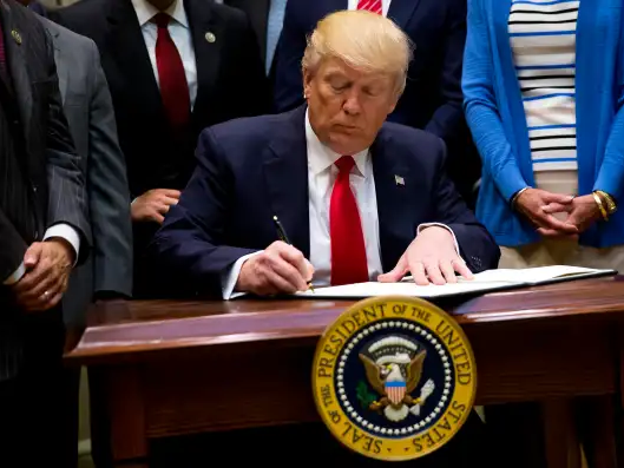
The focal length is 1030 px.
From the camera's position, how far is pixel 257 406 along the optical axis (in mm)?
1581

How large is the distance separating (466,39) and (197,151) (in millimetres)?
945

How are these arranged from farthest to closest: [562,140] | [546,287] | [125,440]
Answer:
[562,140]
[546,287]
[125,440]

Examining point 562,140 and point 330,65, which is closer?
point 330,65

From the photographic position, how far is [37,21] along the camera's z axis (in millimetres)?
2150

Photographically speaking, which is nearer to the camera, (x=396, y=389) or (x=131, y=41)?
(x=396, y=389)

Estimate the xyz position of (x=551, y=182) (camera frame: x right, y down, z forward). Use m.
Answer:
(0.63, -0.14, 2.72)

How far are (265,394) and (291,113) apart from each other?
97 centimetres

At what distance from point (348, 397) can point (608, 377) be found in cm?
45

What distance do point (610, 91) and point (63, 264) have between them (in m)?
1.51

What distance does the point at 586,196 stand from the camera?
8.64ft

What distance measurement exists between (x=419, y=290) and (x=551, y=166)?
1.13m

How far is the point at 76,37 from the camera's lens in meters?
2.55

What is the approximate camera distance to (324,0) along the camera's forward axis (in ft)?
9.57

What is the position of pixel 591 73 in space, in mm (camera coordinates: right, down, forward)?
(730, -419, 2682)

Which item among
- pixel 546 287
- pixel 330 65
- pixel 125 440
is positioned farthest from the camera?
pixel 330 65

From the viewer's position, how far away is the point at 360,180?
233 cm

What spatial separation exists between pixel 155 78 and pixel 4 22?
2.85ft

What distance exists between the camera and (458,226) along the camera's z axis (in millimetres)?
2274

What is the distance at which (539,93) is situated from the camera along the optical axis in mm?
2735

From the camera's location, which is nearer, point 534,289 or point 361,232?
point 534,289

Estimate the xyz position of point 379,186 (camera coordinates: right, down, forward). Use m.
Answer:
(0.15, -0.11, 2.32)

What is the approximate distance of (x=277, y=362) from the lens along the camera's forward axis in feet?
5.22
